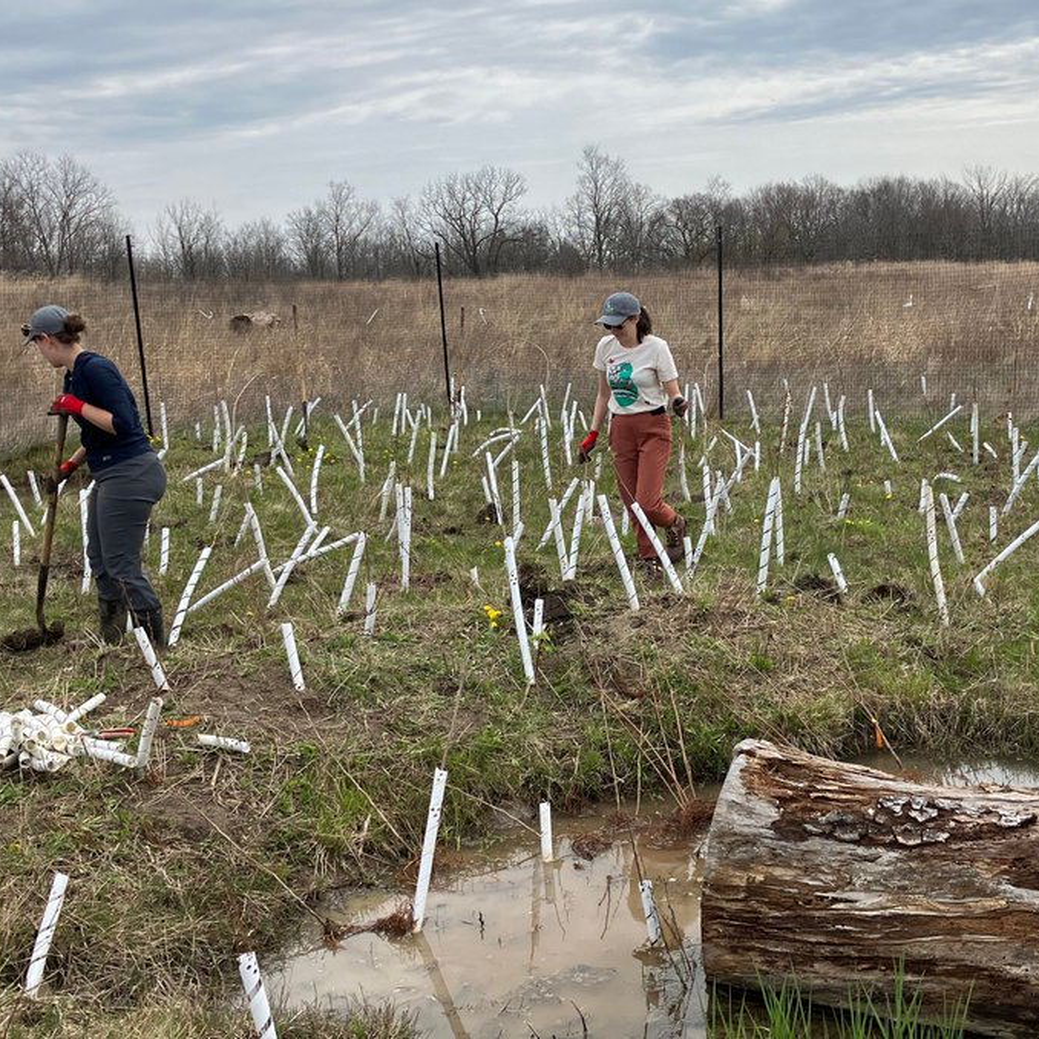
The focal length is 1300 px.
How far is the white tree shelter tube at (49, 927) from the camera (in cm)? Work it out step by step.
Endpoints: (62, 872), (29, 996)
Actual size ~ 30.6 cm
Size in pixels = sqrt((62 - 29)**2 + (996 - 872)**2) = 128 px
Depth = focal length * actual size / size in pixels = 1300 * 30.6 / 128 = 310.8 cm
